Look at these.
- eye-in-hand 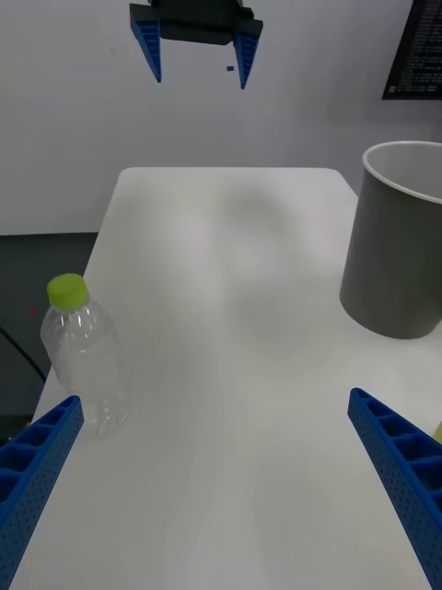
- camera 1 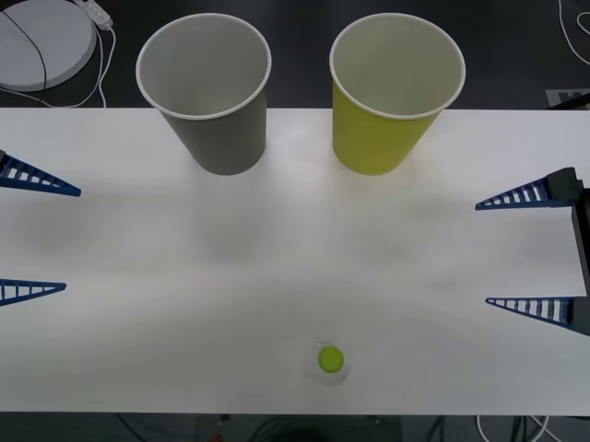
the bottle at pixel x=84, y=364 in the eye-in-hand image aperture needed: 63 millimetres
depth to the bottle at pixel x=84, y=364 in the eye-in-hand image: 322 millimetres
